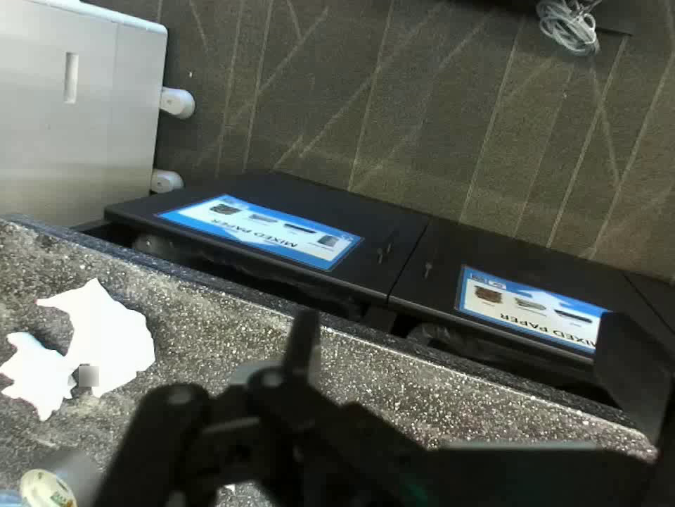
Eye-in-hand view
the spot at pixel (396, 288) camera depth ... 74.4 cm
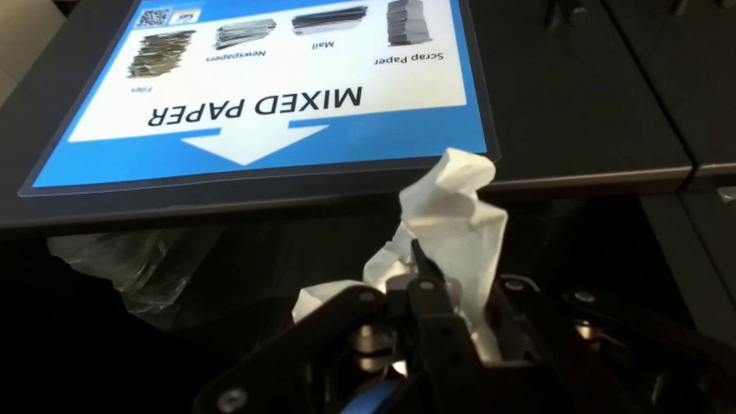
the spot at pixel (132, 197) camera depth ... 24.5 cm
